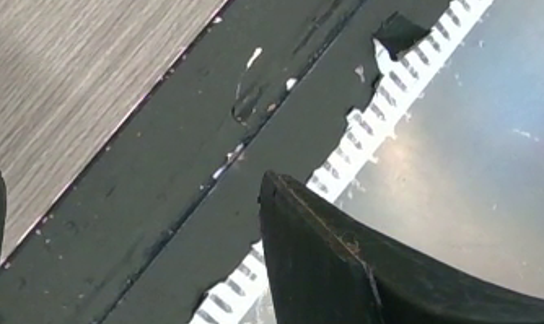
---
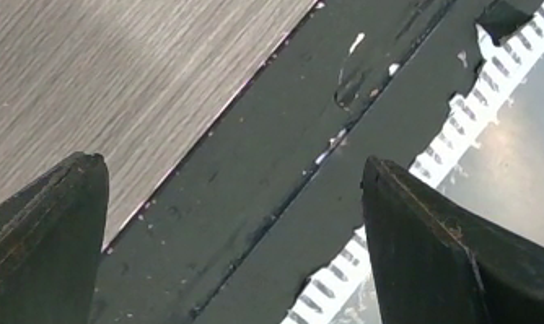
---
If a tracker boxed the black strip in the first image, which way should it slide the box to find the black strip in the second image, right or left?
right
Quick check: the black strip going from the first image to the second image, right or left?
right
